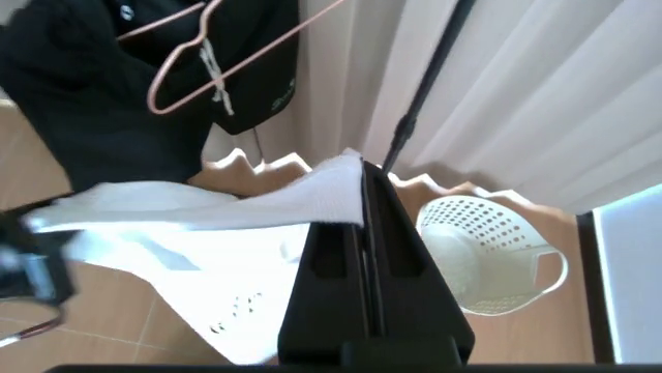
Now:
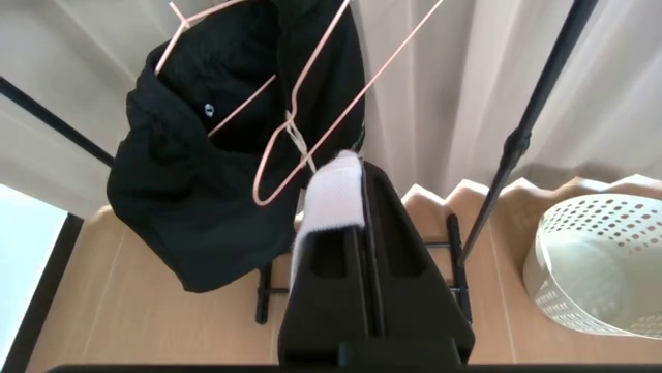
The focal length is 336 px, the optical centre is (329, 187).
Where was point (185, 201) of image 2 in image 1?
[81, 94]
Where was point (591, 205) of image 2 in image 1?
[467, 206]
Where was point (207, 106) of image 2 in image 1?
[125, 8]
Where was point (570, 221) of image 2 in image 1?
[450, 216]
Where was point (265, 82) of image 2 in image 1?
[192, 5]
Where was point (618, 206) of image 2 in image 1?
[486, 211]
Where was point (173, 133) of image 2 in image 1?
[79, 20]
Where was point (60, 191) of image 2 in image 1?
out of view
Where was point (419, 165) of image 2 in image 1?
[340, 137]
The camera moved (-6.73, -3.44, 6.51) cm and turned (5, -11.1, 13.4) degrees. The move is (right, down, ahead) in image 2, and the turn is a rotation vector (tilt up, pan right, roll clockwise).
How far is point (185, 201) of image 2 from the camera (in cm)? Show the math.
Same point in image 1: (81, 94)
Lens distortion: small
Without the rotation = (81, 94) rotated by (-5, 11.1, -13.4) degrees = (163, 178)
Parallax in y = 178 - 201 = -23 px
Pixels from centre = 178 - 187 = -9 px
Depth = (focal length × move down - pixels from centre × move ahead) / parallax = (336 × (-3.44) - (-9) × 6.51) / (-23) = (-1155.84 - (-58.59)) / (-23) = -1097.25 / (-23) = 47.7 cm
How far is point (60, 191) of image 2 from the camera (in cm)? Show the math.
Same point in image 1: out of view, so can't triangulate
Depth ≈ 143.7 cm
